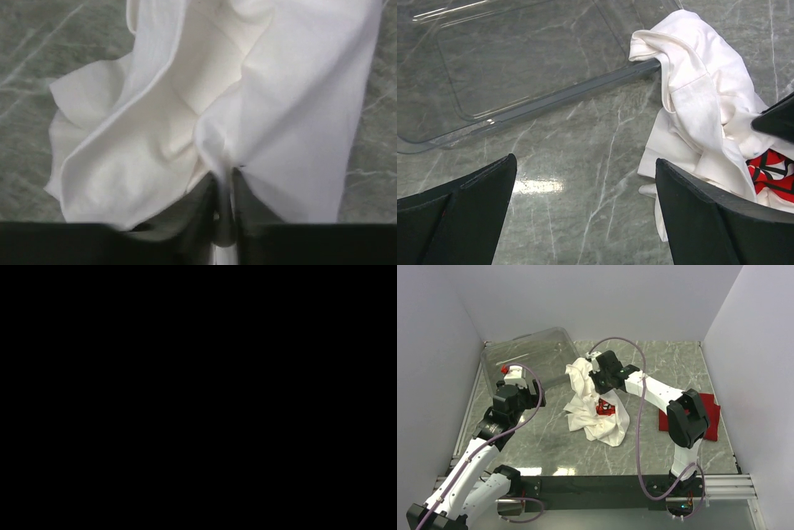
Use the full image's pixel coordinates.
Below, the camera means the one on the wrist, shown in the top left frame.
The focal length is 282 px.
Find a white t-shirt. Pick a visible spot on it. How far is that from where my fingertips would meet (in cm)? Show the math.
Where the fingertips would meet: at (223, 177), depth ≈ 14.9 cm
White t-shirt: at (301, 78), depth ≈ 13.7 cm
Forward = object depth − fingertip depth = 13.7 − 14.9 = -1.2 cm
Right of the fingertips ≈ 3.8 cm
Down from the fingertips ≈ -4.9 cm
Straight-line distance = √(forward² + right² + down²) = √((-1.2)² + 3.8² + (-4.9)²) = 6.3 cm
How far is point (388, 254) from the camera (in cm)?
3.1
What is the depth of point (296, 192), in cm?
16.4
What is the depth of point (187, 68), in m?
0.162
